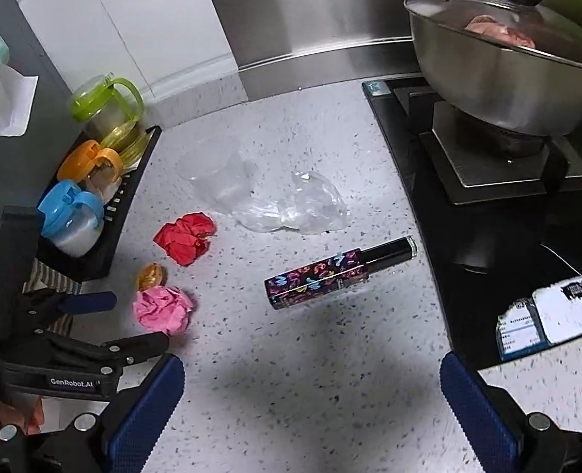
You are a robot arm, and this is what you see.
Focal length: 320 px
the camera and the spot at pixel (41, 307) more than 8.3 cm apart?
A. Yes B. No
A
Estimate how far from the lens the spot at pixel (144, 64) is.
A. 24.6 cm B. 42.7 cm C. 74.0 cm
B
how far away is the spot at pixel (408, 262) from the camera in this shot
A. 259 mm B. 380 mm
A
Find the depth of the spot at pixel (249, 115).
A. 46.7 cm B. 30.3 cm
A
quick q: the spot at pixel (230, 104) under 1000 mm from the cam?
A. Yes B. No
A
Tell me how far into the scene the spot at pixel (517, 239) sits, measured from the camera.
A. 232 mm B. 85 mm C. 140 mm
A
